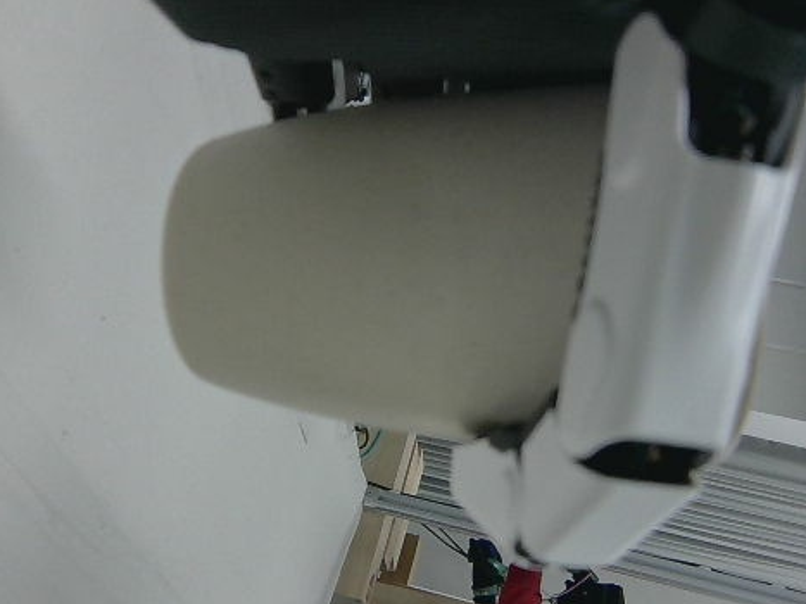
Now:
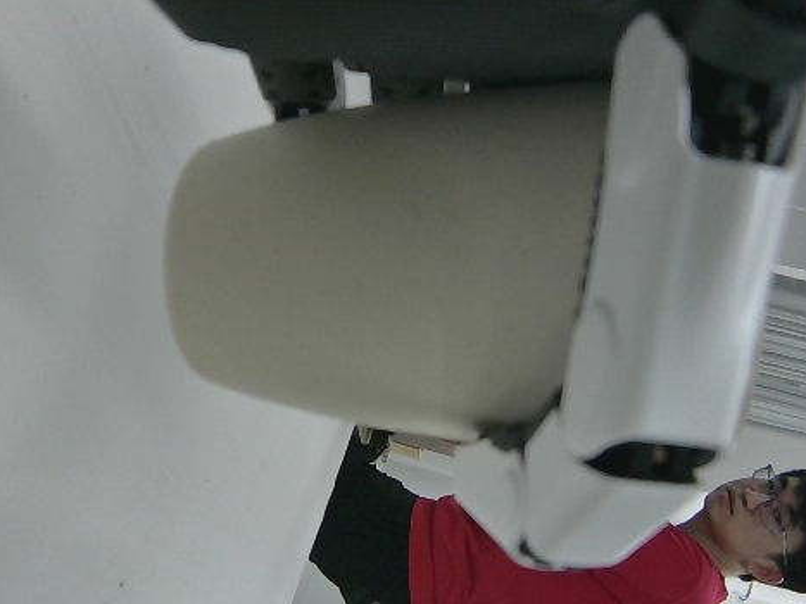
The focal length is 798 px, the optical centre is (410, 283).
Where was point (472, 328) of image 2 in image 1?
moved
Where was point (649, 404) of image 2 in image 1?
moved
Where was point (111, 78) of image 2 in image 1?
[23, 462]
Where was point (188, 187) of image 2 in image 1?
moved
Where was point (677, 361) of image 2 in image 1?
moved
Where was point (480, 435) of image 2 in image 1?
on the gripper
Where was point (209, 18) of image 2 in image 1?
on the gripper
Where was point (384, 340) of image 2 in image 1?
moved
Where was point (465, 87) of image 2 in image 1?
moved
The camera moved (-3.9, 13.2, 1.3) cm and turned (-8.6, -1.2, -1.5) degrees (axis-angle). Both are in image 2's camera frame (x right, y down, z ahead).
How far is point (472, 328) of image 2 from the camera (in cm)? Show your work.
Match in image 1: it moved, so can't triangulate
Depth: about 10.9 cm
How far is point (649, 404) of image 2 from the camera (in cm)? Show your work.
Match in image 1: it moved, so can't triangulate
Depth: about 8.2 cm
